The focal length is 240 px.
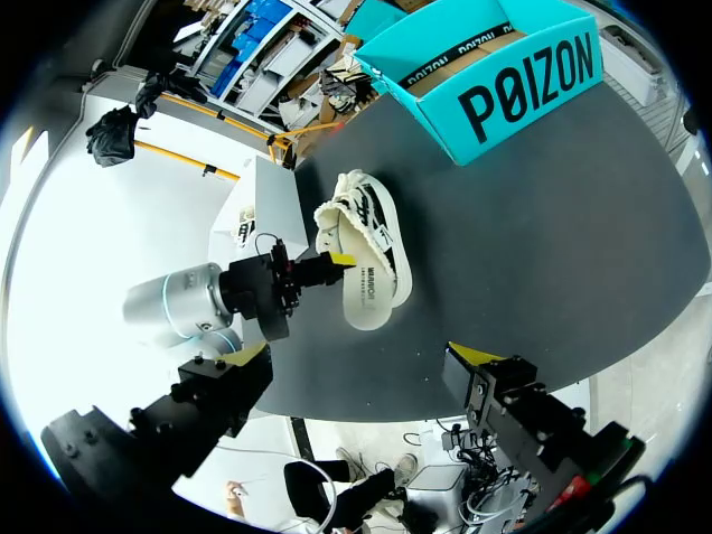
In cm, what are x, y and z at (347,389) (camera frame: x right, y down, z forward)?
(-1.6, 22.9, 40.1)

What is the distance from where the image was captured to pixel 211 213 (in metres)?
1.597

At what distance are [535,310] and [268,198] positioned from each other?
0.564 metres

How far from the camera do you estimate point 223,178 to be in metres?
1.741

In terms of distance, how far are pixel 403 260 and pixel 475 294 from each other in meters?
0.116

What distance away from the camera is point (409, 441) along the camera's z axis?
1020mm

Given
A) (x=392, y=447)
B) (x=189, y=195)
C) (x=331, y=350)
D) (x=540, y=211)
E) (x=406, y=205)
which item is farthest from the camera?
(x=189, y=195)

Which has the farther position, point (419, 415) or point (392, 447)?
point (392, 447)

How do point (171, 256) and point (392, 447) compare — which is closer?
point (392, 447)

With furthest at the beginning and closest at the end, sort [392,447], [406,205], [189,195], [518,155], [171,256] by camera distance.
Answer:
[189,195]
[171,256]
[392,447]
[406,205]
[518,155]

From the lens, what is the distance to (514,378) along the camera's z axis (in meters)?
0.062

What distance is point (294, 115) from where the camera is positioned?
2.086 meters

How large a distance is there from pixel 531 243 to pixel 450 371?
0.808 ft

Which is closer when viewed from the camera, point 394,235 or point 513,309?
point 513,309

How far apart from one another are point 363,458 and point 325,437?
1.202ft

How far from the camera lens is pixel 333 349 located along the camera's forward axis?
44.0 cm

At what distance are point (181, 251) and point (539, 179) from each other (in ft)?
6.104

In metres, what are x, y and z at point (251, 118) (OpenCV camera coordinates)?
(-1.053, -1.485, 1.843)

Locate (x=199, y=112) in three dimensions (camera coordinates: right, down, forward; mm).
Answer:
(-1462, -1432, 1471)

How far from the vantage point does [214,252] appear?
725 millimetres

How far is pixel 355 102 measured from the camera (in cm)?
150.4

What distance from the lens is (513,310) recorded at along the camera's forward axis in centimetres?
24.9

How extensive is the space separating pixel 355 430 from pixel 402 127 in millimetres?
1600
